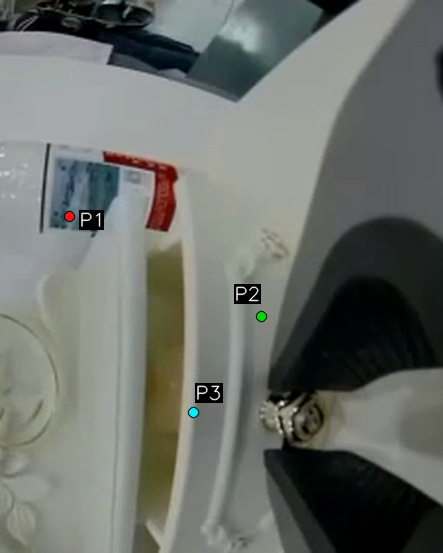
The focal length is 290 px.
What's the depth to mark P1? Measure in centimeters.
18.7cm

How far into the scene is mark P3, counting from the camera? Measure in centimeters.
8.6cm

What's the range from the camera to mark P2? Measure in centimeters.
10.4cm

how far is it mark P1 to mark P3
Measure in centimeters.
15.8cm

